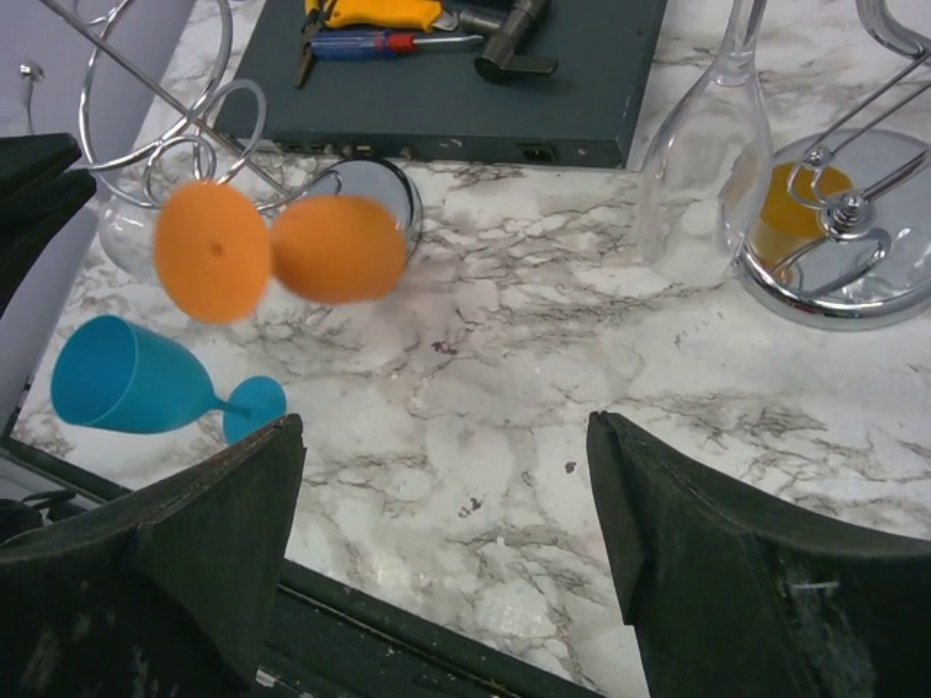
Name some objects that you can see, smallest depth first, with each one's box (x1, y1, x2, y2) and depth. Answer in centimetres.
- clear wine glass: [99, 198, 159, 285], 42.3 cm
- blue plastic goblet: [51, 316, 287, 444], 44.3 cm
- dark gray metal box: [217, 0, 666, 167], 51.3 cm
- blue screwdriver: [310, 31, 484, 60], 55.3 cm

